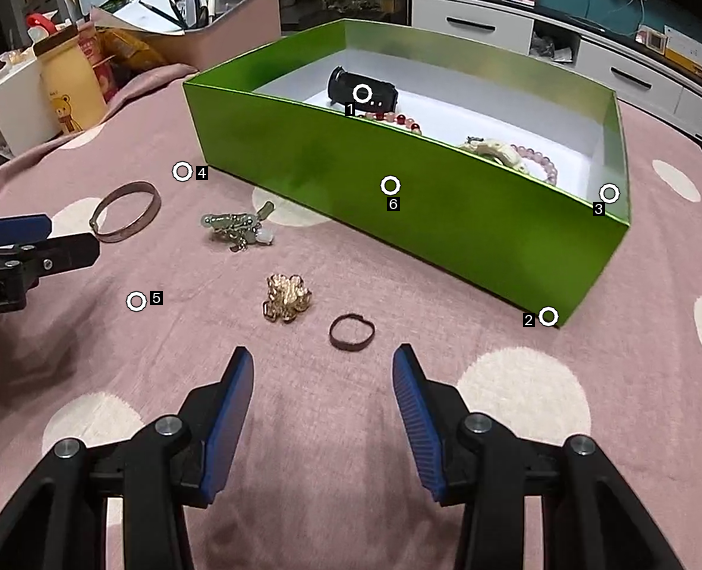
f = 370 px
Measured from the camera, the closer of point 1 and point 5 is point 5.
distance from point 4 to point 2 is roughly 279 mm
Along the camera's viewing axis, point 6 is 174 mm out.
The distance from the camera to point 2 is 172 mm.
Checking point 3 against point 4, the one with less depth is point 3.
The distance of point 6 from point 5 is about 155 mm.
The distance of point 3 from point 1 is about 214 mm.
